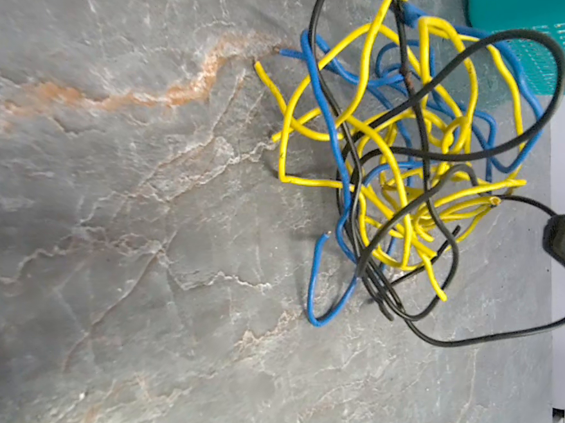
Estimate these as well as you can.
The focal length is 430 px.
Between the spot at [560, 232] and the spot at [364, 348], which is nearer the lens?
the spot at [560, 232]
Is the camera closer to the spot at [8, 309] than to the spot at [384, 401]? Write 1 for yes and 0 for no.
1
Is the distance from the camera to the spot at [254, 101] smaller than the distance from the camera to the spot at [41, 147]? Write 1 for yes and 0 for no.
0
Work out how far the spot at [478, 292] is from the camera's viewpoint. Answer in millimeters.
388 millimeters
